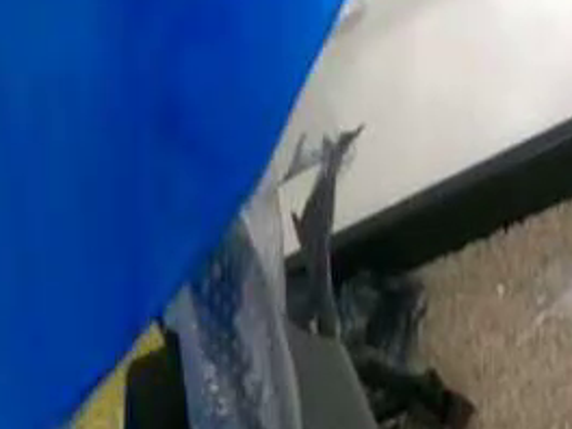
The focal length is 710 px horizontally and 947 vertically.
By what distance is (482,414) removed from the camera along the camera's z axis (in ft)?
1.56

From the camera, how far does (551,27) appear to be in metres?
0.48

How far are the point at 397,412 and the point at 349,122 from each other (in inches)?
5.74

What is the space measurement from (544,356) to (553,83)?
131mm

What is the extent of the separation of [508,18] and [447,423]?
18.9 centimetres

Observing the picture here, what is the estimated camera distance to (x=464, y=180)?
522 mm

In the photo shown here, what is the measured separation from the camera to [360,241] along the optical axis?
1.724ft

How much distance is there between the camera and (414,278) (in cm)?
54.1

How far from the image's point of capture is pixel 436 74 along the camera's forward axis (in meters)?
0.48

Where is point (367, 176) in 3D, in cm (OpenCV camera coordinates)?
(5.2, -1.8, 50.6)

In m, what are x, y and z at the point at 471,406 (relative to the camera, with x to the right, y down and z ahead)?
(0.116, 0.093, 0.476)

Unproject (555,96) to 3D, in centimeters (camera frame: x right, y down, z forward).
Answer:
(17.0, -5.5, 50.8)

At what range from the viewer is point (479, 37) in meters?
0.47

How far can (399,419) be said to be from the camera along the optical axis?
476 mm

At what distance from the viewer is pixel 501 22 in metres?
0.47
